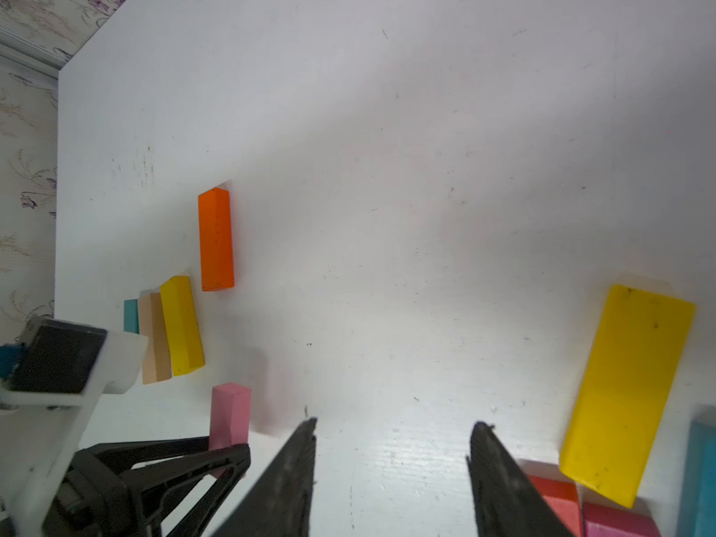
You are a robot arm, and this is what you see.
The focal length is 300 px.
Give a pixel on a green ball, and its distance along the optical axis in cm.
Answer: There isn't a green ball in this view.
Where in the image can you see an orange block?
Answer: (x=217, y=240)
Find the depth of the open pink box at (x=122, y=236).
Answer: I can't tell, because I don't see any open pink box.
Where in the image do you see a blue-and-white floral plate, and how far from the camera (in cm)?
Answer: I can't answer that: there isn't a blue-and-white floral plate in the photo.
